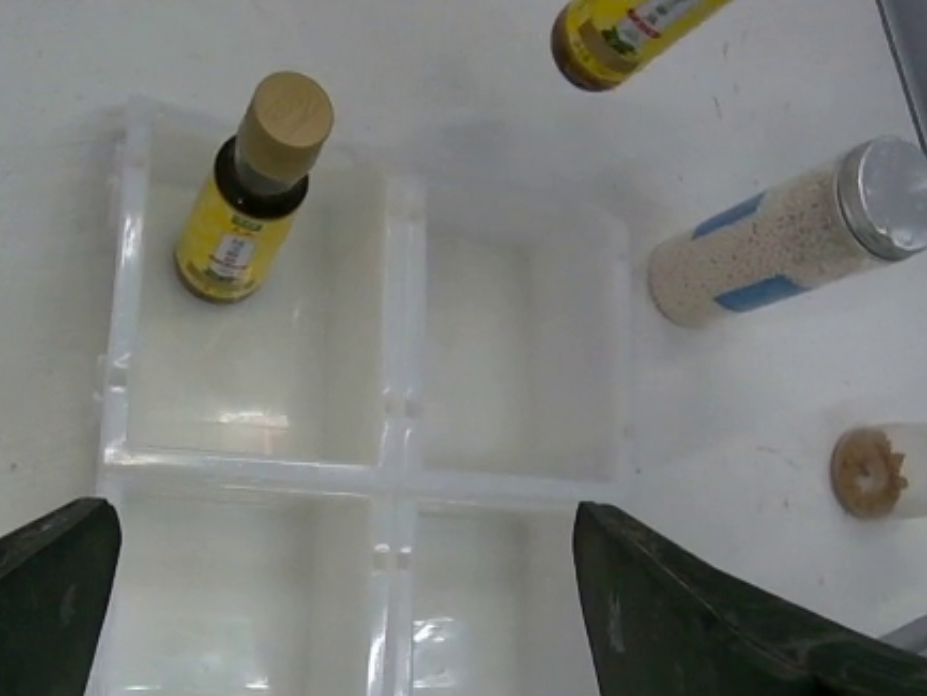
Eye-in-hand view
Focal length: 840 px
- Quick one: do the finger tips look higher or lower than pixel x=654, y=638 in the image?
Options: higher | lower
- higher
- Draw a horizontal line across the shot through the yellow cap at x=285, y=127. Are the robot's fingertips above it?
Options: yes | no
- no
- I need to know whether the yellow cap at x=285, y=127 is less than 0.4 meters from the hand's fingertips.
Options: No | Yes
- Yes
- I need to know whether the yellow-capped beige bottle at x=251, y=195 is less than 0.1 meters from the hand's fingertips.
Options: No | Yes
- No
